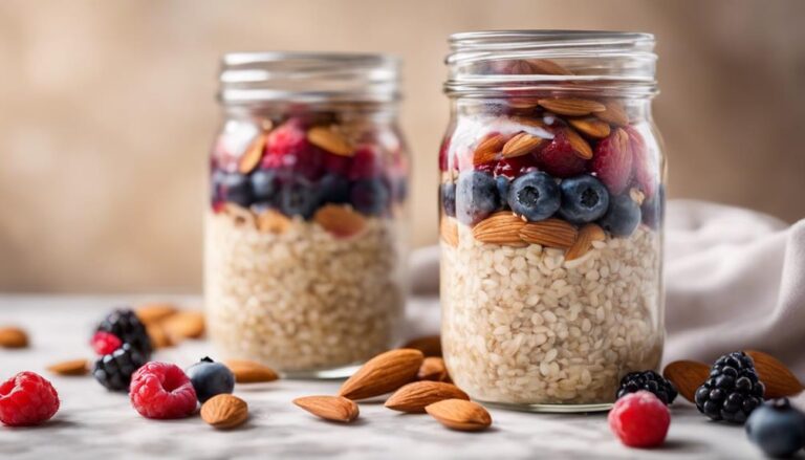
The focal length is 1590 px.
length of the glass mason jar at (549, 216): 114 mm.
the whole almond at (383, 374) - width: 12 mm.
estimated width of the glass mason jar at (549, 216): 66 mm.
